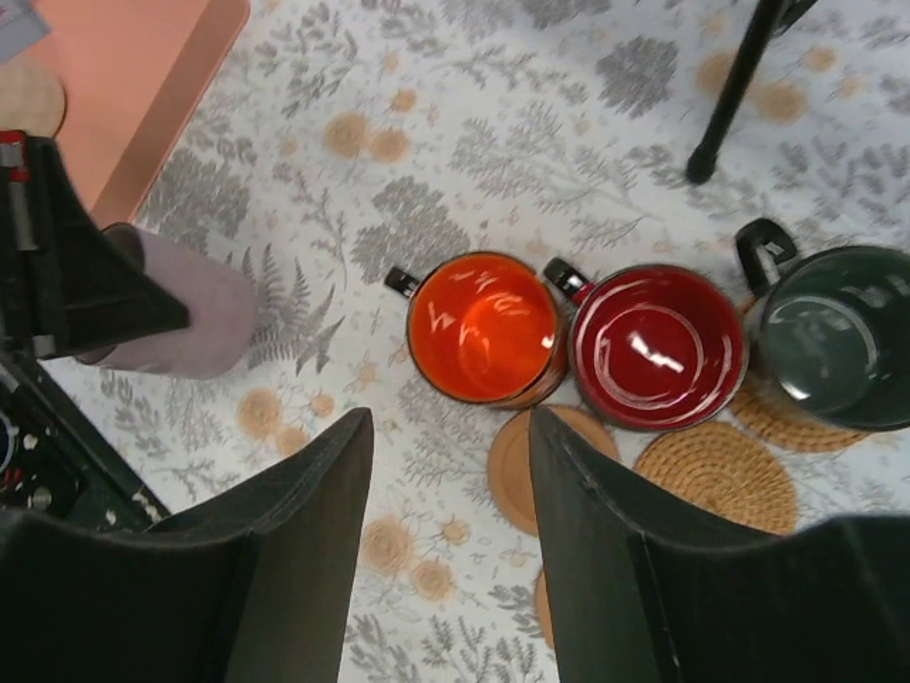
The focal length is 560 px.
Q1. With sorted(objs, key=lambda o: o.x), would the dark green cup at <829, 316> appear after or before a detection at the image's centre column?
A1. After.

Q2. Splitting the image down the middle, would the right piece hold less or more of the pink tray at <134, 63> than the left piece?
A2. Less.

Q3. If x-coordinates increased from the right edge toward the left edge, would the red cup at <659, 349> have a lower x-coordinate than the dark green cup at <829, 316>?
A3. No.

